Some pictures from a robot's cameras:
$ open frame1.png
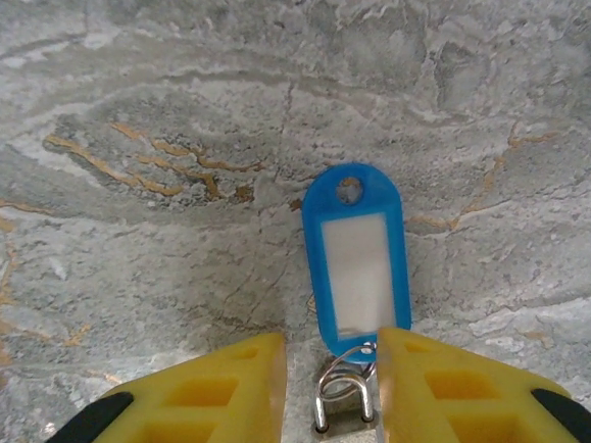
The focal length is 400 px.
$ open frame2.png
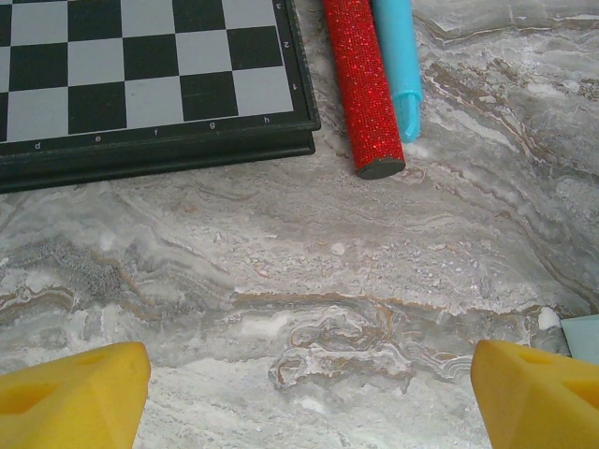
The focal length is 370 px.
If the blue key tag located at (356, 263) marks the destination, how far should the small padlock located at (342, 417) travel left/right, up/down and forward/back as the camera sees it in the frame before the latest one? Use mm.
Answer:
right 3, up 43, back 12
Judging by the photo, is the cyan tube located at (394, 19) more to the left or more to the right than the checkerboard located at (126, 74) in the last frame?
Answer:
right
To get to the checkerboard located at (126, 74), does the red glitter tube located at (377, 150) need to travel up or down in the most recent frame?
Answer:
up
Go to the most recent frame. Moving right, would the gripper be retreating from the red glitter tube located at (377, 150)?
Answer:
No.
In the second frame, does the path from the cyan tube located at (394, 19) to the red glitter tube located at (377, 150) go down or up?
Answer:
down
